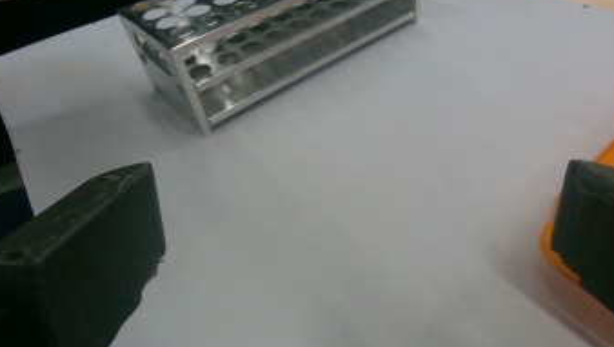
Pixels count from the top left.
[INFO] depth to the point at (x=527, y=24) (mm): 364
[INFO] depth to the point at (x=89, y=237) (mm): 67
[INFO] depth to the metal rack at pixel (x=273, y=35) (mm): 312
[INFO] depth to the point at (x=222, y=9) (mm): 289
